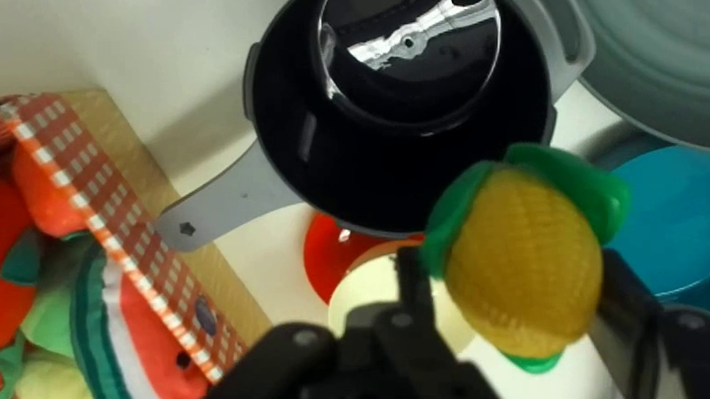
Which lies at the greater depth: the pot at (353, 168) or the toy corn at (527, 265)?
The pot lies farther out.
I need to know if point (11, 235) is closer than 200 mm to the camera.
no
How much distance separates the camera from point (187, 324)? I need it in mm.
The camera is 284 mm from point (187, 324).
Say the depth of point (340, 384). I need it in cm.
Estimated at 11.6 cm.
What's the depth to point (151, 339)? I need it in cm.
About 28.9 cm.
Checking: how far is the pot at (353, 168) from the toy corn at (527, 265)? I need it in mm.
About 174 mm, straight-line.
